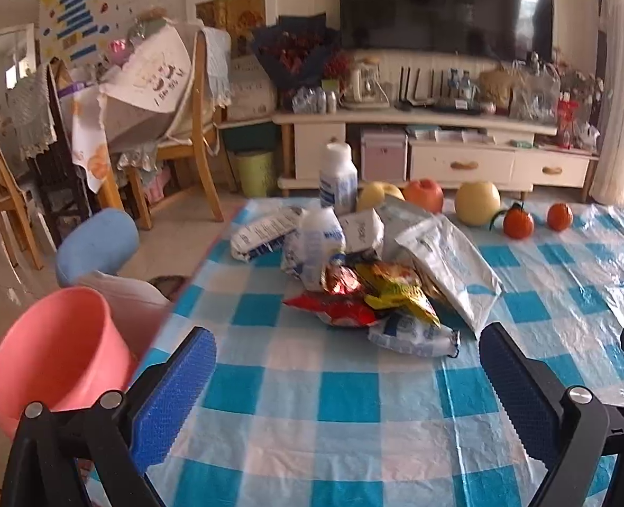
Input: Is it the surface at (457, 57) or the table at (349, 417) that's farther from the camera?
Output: It's the surface at (457, 57).
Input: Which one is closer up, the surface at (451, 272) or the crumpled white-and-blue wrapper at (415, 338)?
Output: Pretty sure it's the crumpled white-and-blue wrapper at (415, 338).
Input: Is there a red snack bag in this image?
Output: Yes
